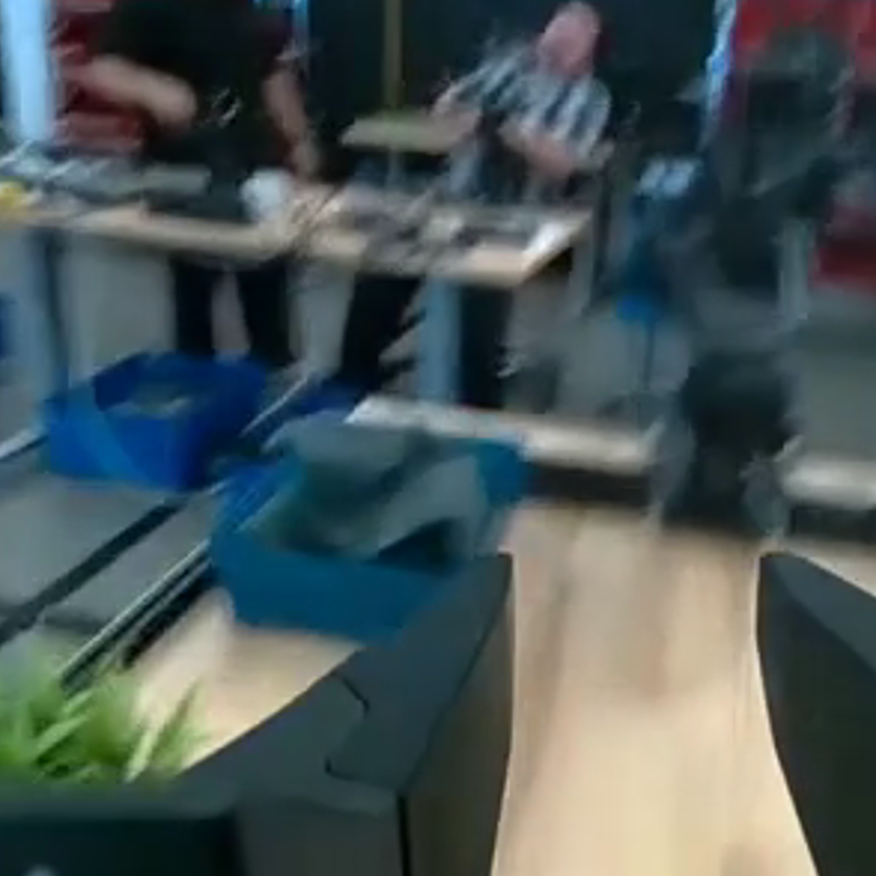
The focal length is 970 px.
Query: Measure the width of the blue bin near <111, 442> from the image.
Result: 0.55 m.
Query: Estimate the camera's range to the blue bin near <111, 442>.
Result: 2.65 m.
